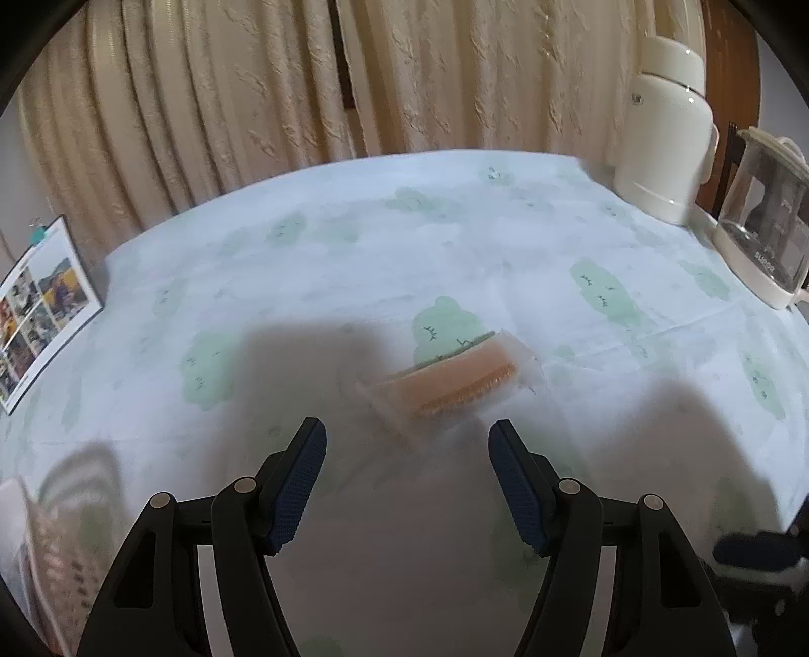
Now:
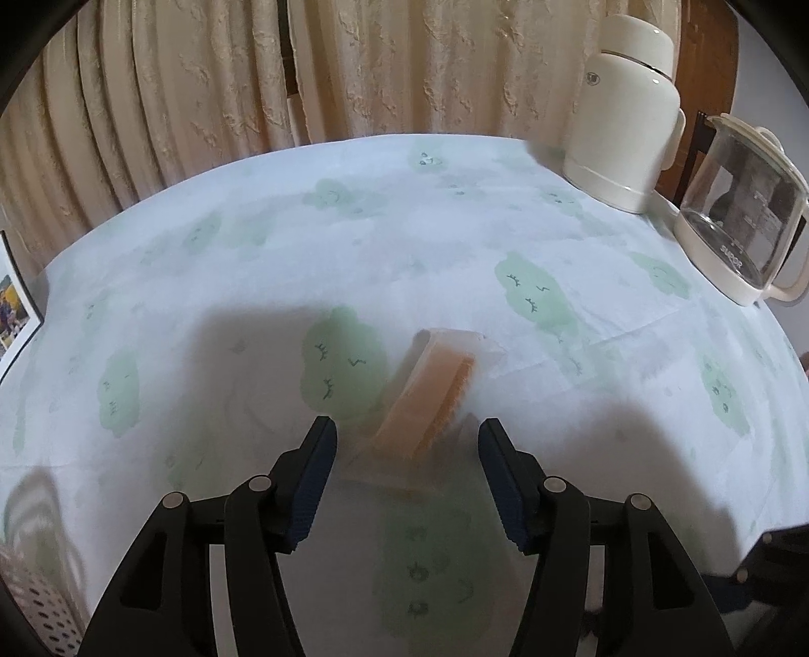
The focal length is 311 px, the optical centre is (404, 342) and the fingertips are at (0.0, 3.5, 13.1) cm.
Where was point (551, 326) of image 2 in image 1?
[620, 319]
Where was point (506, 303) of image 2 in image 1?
[583, 299]
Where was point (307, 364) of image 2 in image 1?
[418, 344]
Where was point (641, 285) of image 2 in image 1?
[690, 288]
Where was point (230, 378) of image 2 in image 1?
[338, 356]
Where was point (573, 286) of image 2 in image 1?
[635, 288]
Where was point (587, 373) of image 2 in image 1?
[652, 357]
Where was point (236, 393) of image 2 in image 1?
[347, 369]
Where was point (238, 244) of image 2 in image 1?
[328, 240]
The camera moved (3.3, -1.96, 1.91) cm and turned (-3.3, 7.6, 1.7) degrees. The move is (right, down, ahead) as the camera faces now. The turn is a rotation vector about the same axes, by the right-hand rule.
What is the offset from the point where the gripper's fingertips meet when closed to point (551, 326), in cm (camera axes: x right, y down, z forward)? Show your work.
Same point in image 1: (620, 319)
Lens distortion: too large to triangulate
Estimated depth ~ 16.3 cm
Right of the camera ~ 8.4 cm
Down from the camera ~ -0.9 cm
Offset = (right, down, depth) - fingertips = (8.4, -0.9, 16.3) - (0.0, 3.5, 13.1) = (8.4, -4.4, 3.2) cm
Is that point where the fingertips would close? no
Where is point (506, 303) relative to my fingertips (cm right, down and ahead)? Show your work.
Same point in image 1: (583, 299)
Lens distortion: too large to triangulate
Estimated depth ~ 17.3 cm
Right of the camera ~ 5.9 cm
Down from the camera ~ -2.2 cm
Offset = (right, down, depth) - fingertips = (5.9, -2.2, 17.3) - (0.0, 3.5, 13.1) = (5.9, -5.7, 4.2) cm
Is that point where the fingertips would close? no
